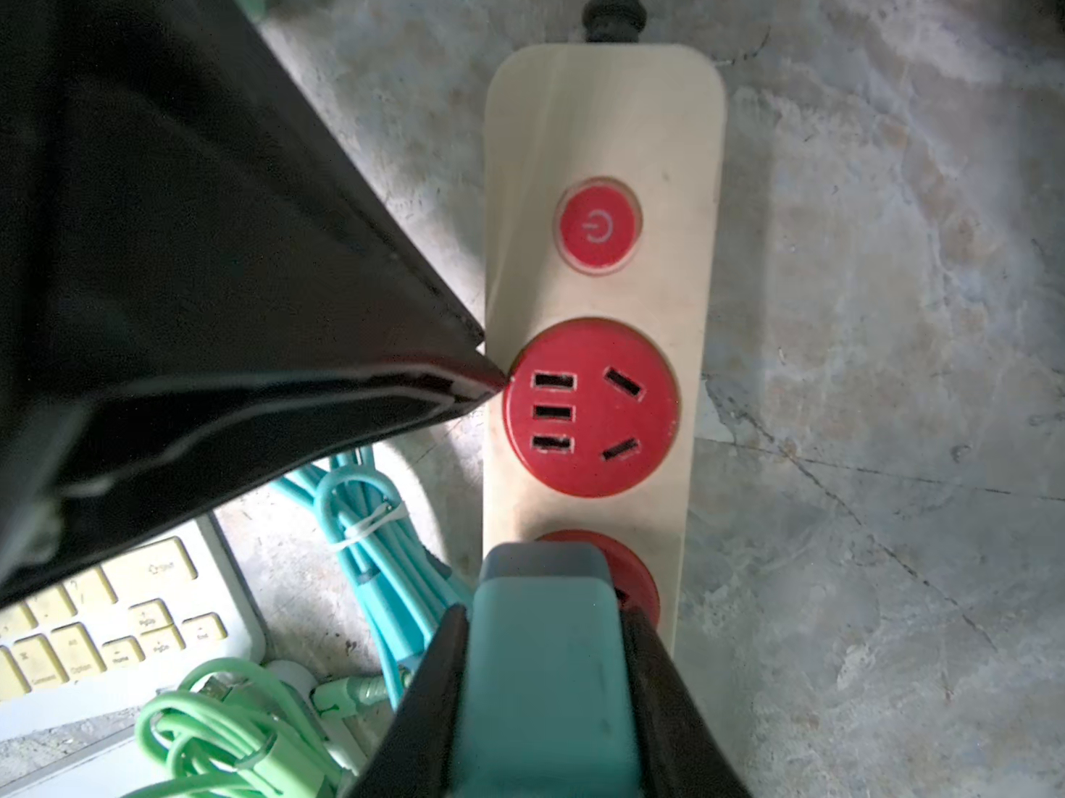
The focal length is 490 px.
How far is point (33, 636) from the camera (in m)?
0.168
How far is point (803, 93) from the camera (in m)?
0.117
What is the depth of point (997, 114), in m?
0.114
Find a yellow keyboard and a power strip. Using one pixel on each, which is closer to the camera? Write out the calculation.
Yellow keyboard: pixel (74, 654), depth ≈ 16.6 cm
Power strip: pixel (606, 117), depth ≈ 9.4 cm
Depths: 9.4 < 16.6
Answer: power strip
